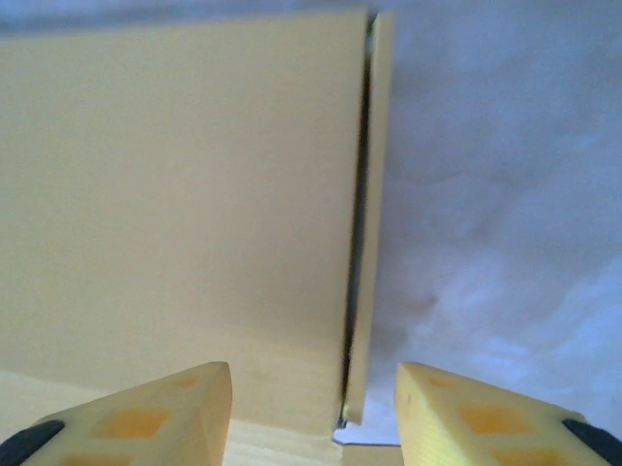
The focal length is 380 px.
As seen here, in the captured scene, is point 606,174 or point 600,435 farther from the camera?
point 606,174

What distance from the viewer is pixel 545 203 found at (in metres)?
0.13

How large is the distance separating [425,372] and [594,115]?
11.3cm

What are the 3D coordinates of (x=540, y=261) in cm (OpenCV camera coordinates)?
(8.2, 0.9, 13.5)

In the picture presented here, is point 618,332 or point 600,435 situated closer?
point 600,435

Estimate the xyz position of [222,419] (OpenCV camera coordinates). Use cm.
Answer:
(-2.0, 4.1, 8.6)

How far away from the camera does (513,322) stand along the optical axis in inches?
5.42

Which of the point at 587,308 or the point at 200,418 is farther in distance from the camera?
the point at 587,308

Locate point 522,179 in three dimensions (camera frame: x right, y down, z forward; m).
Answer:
(0.076, -0.021, 0.136)

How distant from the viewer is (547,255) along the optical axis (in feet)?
0.44

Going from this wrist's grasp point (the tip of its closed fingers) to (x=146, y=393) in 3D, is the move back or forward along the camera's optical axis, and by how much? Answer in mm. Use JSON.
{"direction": "back", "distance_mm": 19}

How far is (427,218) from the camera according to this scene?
14.4 cm

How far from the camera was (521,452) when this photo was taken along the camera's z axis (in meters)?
0.06

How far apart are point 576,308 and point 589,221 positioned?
0.03m

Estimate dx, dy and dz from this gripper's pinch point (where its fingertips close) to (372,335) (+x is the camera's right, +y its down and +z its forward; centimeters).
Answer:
(2.4, 0.4, 5.8)

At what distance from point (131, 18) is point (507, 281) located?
0.641 feet

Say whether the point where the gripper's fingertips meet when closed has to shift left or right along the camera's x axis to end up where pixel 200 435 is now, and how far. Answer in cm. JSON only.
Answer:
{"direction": "left", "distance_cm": 2.1}

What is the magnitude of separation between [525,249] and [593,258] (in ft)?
0.07

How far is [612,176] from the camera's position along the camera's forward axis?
0.13 metres

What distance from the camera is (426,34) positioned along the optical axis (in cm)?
14.3

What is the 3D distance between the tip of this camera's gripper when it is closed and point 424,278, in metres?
0.07

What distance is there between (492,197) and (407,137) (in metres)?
0.04

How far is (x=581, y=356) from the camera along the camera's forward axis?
0.13 meters

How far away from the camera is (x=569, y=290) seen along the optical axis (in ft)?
0.44

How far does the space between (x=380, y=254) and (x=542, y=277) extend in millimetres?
58
